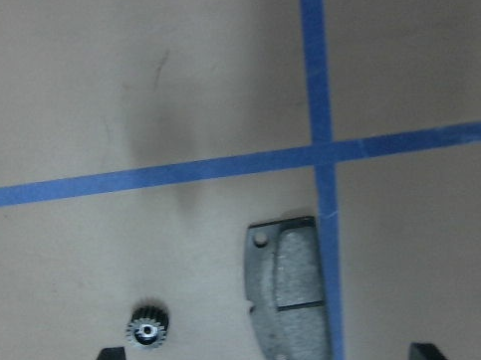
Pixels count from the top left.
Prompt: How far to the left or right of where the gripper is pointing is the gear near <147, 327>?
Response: left by 57 millimetres

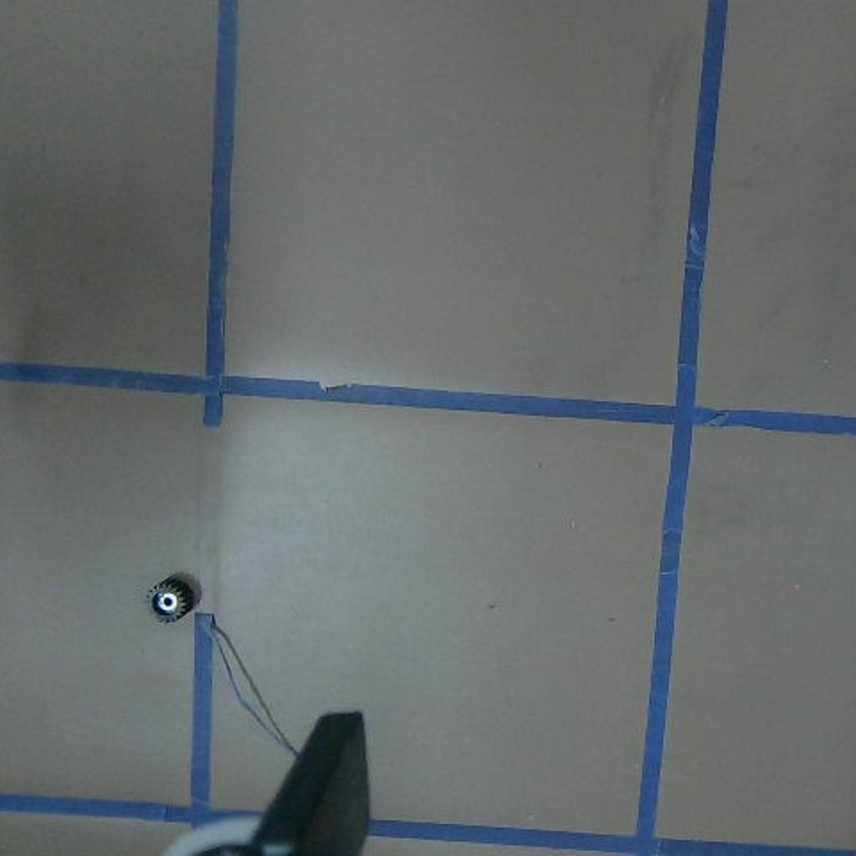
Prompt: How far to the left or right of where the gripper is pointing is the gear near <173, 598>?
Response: left by 212 millimetres

